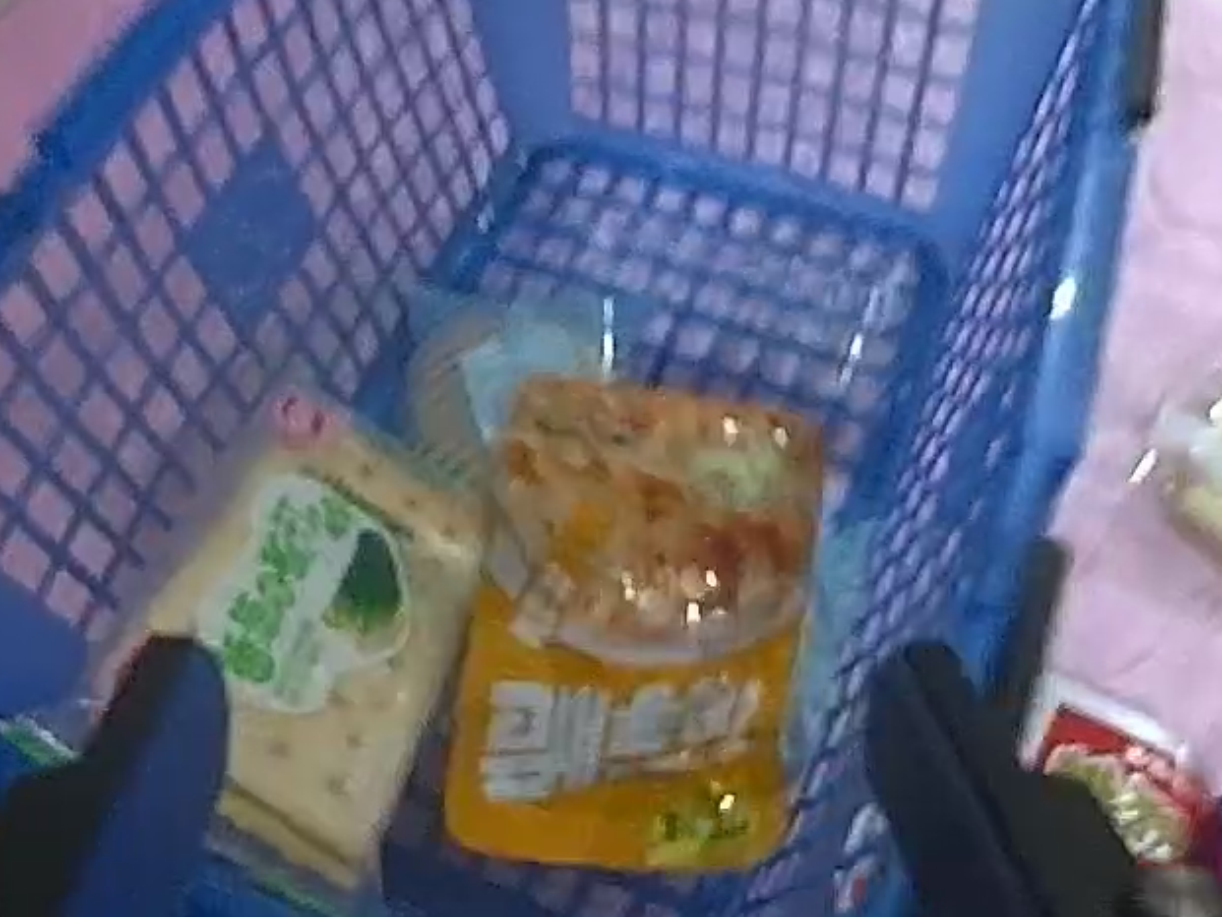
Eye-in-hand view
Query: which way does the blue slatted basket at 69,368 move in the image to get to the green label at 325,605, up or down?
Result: Down
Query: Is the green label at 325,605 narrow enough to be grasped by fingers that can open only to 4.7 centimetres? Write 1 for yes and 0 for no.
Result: 1
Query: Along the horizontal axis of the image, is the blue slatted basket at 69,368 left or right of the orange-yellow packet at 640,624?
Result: Left
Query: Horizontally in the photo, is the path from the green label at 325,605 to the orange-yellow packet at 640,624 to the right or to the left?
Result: Right
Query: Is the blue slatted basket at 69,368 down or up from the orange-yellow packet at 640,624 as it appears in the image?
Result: Up
